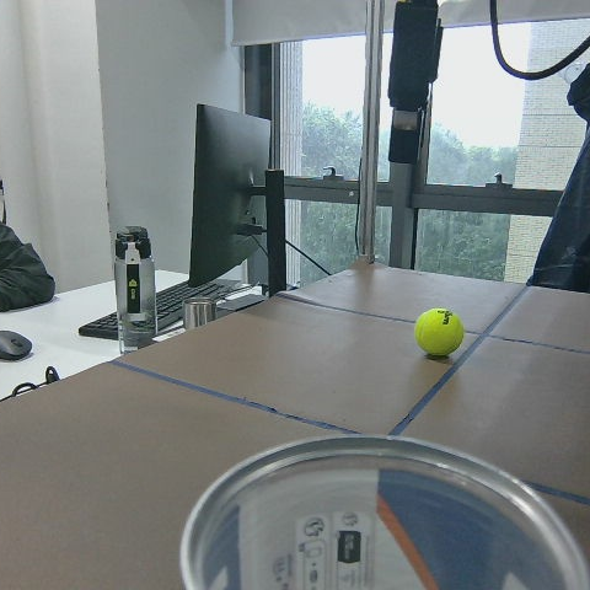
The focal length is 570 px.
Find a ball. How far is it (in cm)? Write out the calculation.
Position in the image: (440, 326)
Opposite edges: (414, 332), (464, 332)
Span in pixels = 464 - 414 = 50 px
Real span: about 6.6 cm
Distance from the camera = focal length * real span / span in pixels = 570 * 6.6 / 50 = 75.2 cm
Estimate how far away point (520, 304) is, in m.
1.090
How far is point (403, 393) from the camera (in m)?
0.682
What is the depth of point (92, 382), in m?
0.690
